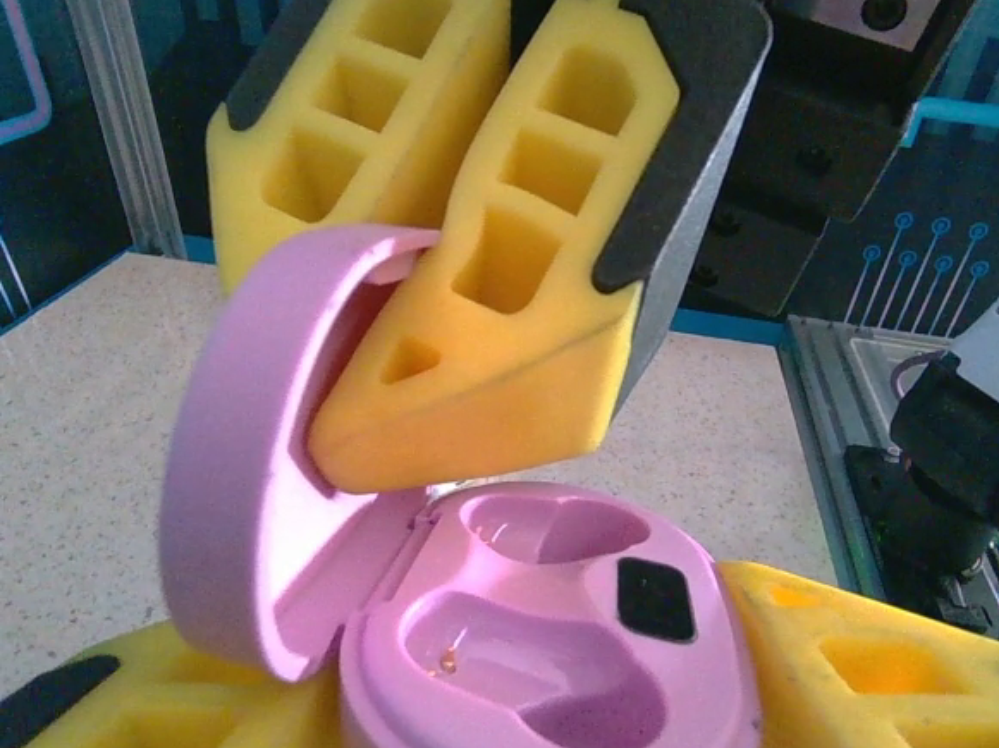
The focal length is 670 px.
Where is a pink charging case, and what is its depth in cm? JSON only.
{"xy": [506, 621], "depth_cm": 6.4}
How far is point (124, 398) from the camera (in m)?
0.53
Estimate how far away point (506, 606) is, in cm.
6.4
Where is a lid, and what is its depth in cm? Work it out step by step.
Location: (306, 303)
Edges: (287, 680), (304, 235)
Size in the image = √((304 − 287)² + (680 − 235)²) = 445 px
Actual size ≈ 3.6 cm
Distance from the camera = focal length × actual size / size in the image = 670 × 3.6 / 445 = 5.4 cm
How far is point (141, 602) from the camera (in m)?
0.39
